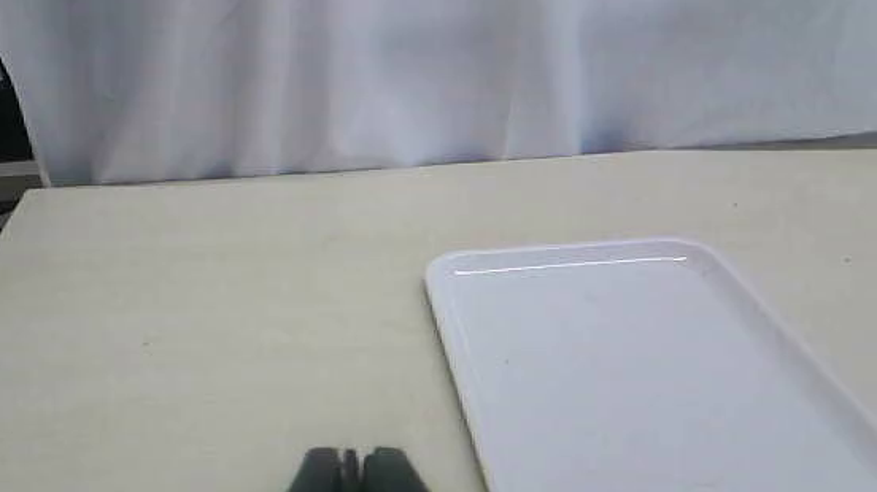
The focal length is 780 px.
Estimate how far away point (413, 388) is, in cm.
42.5
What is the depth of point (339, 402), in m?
0.417
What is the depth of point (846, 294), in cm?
48.8
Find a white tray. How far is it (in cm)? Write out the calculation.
Location: (660, 432)
Edge pixels: (467, 420), (839, 387)
Span in the image = √((839 - 467)² + (420 - 387)²) = 373 px
True span ≈ 19.1 cm
Depth = focal length × true span / span in the image = 780 × 19.1 / 373 = 39.9 cm
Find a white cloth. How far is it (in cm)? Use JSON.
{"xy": [154, 83], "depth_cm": 60.4}
